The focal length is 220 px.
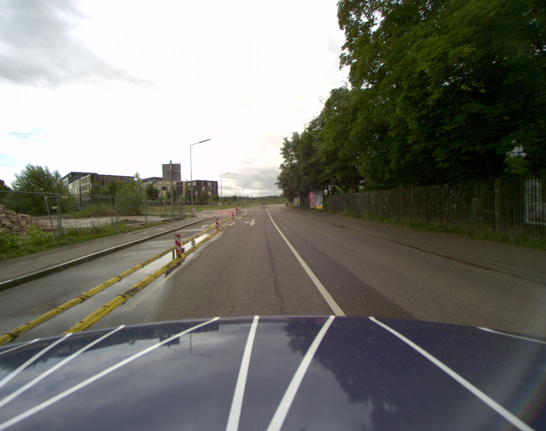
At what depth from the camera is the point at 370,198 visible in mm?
16054

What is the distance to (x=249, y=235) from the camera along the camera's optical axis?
1134cm

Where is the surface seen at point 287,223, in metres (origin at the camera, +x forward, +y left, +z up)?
(16.72, -0.95, -0.56)

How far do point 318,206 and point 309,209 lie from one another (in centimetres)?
354

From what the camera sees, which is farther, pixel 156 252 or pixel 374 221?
pixel 374 221

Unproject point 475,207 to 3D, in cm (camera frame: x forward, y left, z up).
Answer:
(848, -709, 29)

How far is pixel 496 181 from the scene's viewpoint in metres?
7.73

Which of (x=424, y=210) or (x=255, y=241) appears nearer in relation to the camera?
(x=255, y=241)

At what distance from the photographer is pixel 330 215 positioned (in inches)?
870

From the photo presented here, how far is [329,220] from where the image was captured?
682 inches

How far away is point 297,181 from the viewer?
99.5 feet

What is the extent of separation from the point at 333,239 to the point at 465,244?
4.17 m

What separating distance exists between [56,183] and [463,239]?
53.8 metres

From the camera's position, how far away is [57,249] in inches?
305

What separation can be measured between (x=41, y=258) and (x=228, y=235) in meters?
6.94

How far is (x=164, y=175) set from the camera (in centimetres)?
1825

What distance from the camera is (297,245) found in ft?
28.7

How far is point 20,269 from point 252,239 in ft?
24.4

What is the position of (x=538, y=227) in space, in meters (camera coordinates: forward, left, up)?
(6.73, -7.25, -0.30)

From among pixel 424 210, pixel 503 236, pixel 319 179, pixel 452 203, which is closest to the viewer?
pixel 503 236

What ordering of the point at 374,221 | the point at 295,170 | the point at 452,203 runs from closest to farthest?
1. the point at 452,203
2. the point at 374,221
3. the point at 295,170

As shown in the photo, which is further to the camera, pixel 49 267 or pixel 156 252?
pixel 156 252

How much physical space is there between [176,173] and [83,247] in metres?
11.1
